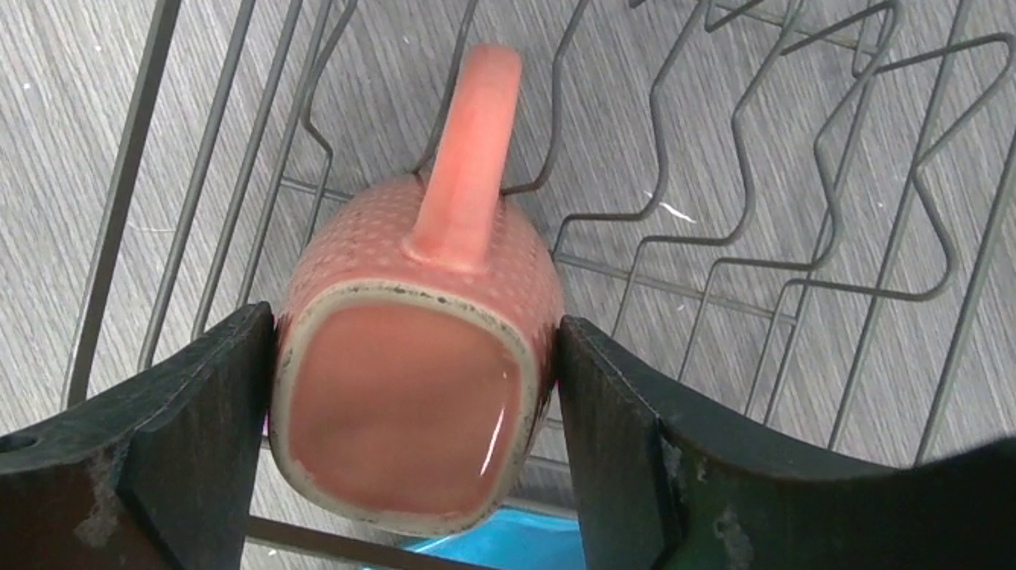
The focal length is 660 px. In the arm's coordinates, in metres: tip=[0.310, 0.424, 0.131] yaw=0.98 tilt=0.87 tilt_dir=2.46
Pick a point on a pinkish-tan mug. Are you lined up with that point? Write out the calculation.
Pinkish-tan mug: pixel (417, 323)
Where the gripper would land if lowered vertically: (414, 324)
Offset right in the picture ~ -0.002 m
Offset up in the picture ~ 0.003 m
Picture right, in the arm's axes = (cos(yaw), sin(yaw)) = (cos(0.98), sin(0.98)) = (0.557, 0.830)
Picture up, in the arm's axes = (-sin(yaw), cos(yaw)) = (-0.830, 0.557)
Move = offset right * picture right + offset up * picture up = -0.002 * (0.557, 0.830) + 0.003 * (-0.830, 0.557) = (-0.004, 0.000) m
Target = tip + move = (0.310, 0.424) + (-0.004, 0.000) = (0.306, 0.424) m
Length of the move = sqrt((-0.004)**2 + 0.000**2) = 0.004 m
Lined up (within 0.02 m)? 0.004 < 0.02, so yes
